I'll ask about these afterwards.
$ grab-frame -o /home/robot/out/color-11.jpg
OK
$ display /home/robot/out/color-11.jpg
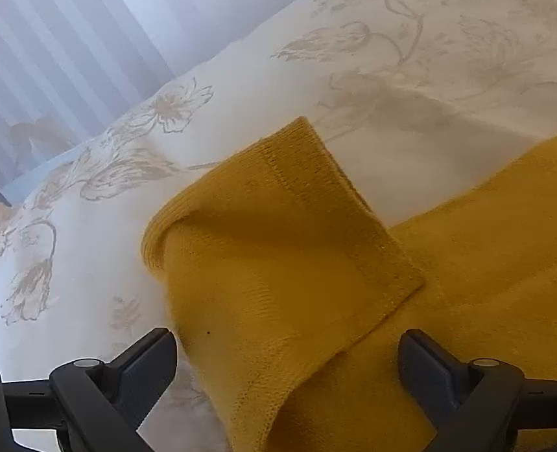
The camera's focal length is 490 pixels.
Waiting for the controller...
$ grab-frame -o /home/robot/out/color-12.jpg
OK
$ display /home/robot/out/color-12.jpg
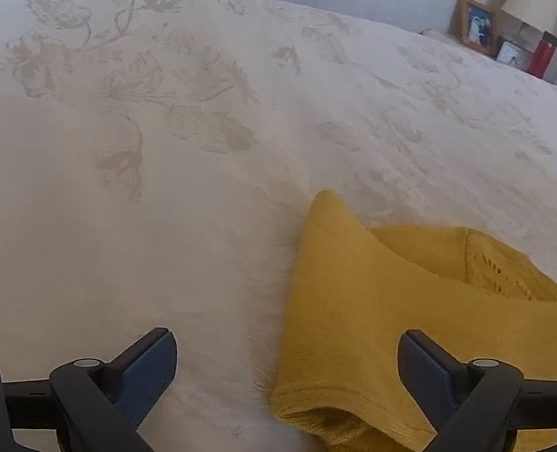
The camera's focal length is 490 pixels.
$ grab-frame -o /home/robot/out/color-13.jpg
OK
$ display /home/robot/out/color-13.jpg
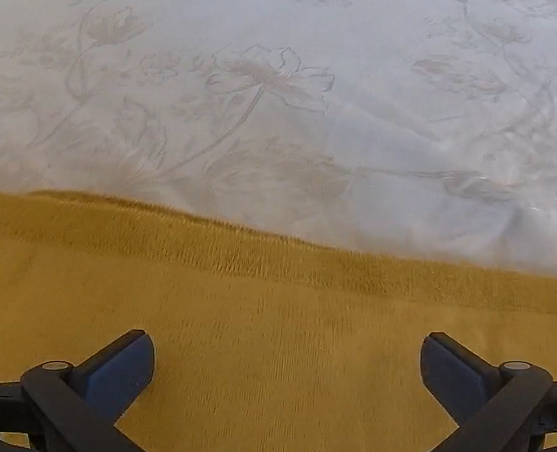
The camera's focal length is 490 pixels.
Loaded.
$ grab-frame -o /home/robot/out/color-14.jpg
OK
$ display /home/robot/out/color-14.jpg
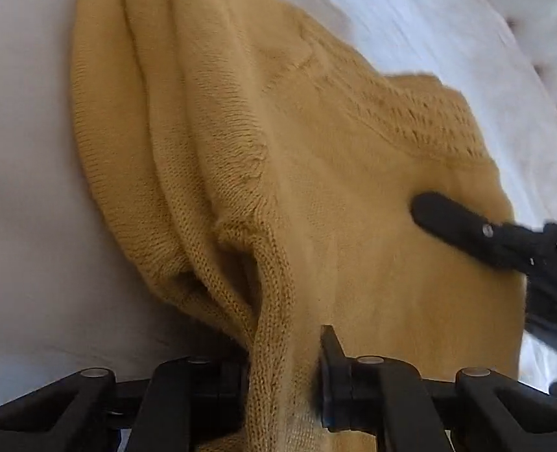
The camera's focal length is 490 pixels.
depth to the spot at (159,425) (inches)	3
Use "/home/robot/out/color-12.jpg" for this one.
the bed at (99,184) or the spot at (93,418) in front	spot at (93,418)
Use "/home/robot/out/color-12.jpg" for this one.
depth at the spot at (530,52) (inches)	52
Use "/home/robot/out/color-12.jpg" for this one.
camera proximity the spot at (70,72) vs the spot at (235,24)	spot at (70,72)
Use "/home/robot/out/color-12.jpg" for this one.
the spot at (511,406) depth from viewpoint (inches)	3
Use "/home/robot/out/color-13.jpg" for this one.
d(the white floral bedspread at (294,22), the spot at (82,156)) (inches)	7
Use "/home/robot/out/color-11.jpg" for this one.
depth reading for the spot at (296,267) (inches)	6
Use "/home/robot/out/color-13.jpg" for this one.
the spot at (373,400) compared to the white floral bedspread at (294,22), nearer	spot at (373,400)
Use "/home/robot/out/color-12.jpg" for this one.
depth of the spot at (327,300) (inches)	8
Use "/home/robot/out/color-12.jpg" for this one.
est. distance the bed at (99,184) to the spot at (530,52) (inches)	60
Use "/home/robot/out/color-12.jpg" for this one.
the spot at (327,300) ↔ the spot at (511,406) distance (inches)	5
